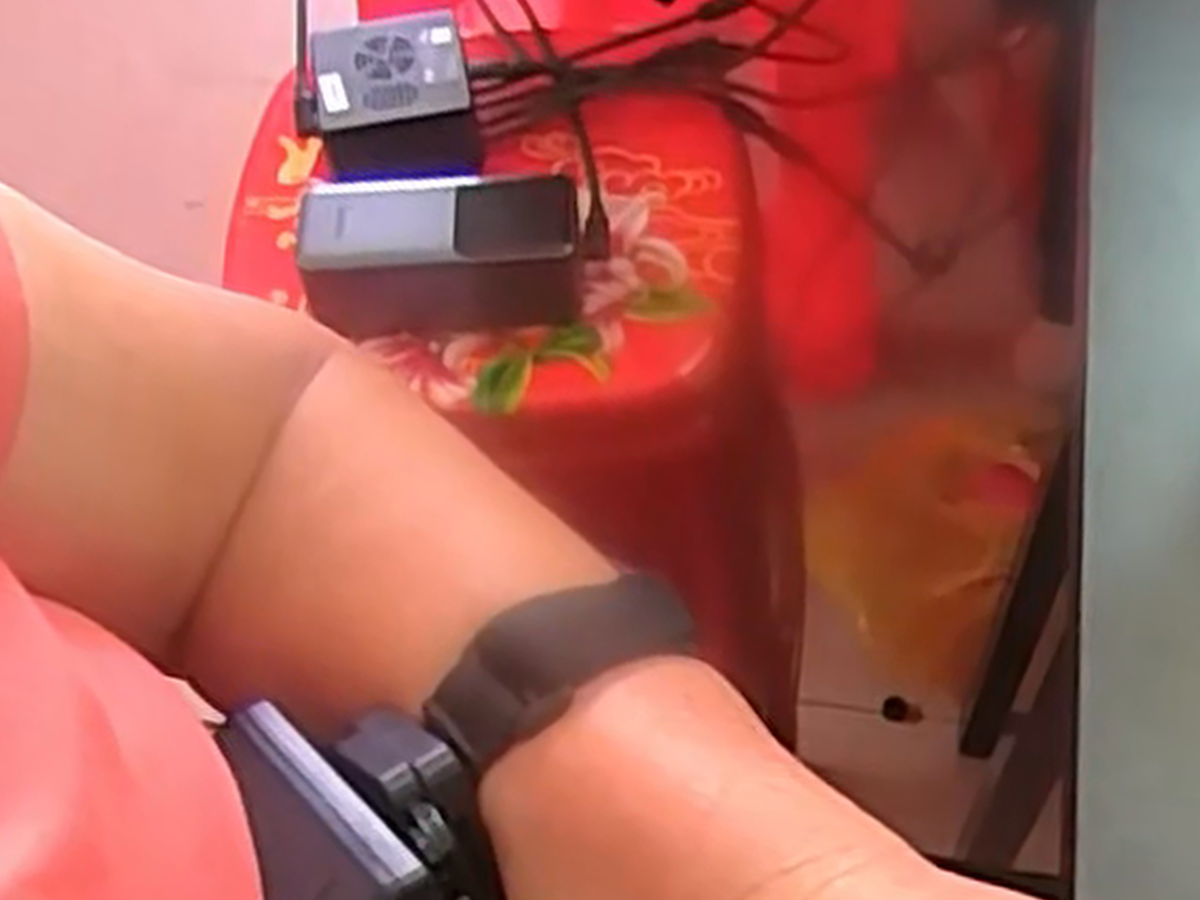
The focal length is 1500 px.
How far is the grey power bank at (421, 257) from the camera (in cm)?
72.5
